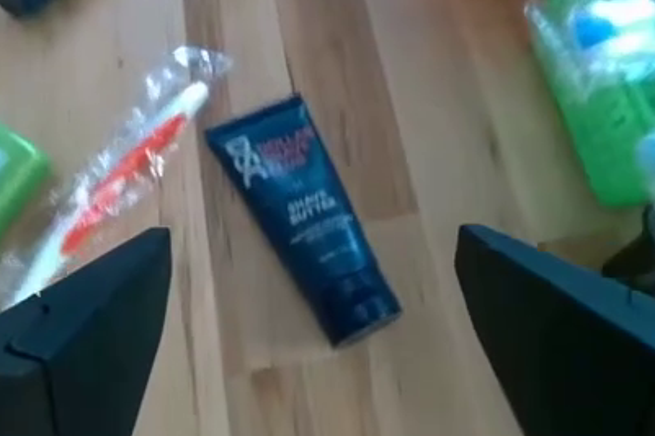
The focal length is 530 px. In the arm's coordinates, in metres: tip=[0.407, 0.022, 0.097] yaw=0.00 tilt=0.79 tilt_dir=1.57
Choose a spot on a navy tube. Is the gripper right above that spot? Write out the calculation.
Navy tube: pixel (302, 214)
Where the gripper would land: (304, 309)
Error right in the image ≈ 0.000 m
Error up in the image ≈ 0.034 m
Image right, in the arm's axes = (cos(yaw), sin(yaw)) = (cos(0.00), sin(0.00)) = (1.000, 0.000)
Image up, in the arm's axes = (-sin(yaw), cos(yaw)) = (0.000, 1.000)
Move = error right × image right + error up × image up = 0.000 × (1.000, 0.000) + 0.034 × (0.000, 1.000) = (0.000, 0.034) m
Goal = tip + move = (0.407, 0.022) + (0.000, 0.034) = (0.407, 0.056) m
Length of the move = √(0.000² + 0.034²) = 0.034 m
Lined up (within 0.02 m)? 0.034 ≥ 0.02, so no
